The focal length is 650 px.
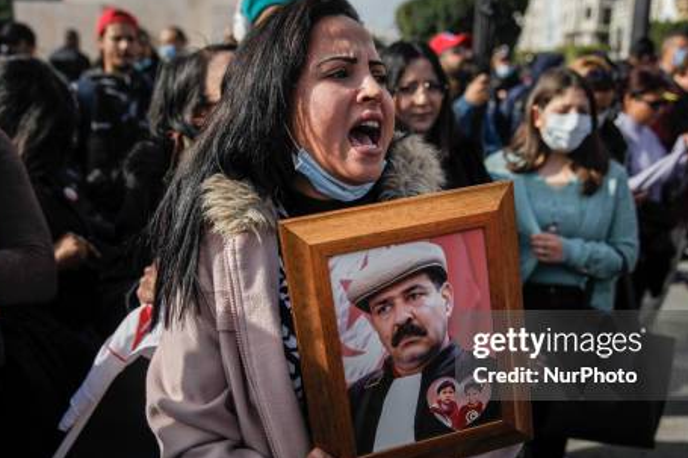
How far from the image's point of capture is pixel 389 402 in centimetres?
120

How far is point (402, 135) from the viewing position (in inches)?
65.5

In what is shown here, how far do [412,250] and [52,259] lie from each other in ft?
3.85

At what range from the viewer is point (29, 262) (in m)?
1.77

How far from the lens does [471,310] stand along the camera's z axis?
121 cm

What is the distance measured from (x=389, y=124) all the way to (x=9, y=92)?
1850 millimetres

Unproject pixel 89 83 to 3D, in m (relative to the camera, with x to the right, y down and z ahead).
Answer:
(-1.63, -0.93, 4.29)

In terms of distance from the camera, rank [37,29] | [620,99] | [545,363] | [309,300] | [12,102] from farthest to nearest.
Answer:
[37,29], [620,99], [12,102], [545,363], [309,300]

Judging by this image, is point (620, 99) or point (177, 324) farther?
point (620, 99)

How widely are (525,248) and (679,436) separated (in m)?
1.78

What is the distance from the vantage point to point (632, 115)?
409 cm

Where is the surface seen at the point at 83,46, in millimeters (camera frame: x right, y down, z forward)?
(-4185, -2942, 10813)

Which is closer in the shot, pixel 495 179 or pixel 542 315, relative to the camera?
pixel 542 315

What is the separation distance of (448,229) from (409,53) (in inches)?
73.0

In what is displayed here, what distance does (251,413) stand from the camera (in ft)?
4.25

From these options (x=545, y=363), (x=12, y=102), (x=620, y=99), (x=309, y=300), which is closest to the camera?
(x=309, y=300)

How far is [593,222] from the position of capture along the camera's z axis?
256cm

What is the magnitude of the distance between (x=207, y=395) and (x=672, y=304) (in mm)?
5469

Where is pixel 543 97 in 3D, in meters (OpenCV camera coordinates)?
(0.84, -0.55, 2.71)

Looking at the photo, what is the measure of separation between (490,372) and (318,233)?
1.42 feet

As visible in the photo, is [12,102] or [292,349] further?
[12,102]

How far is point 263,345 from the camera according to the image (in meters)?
1.24

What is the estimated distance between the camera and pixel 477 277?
121cm
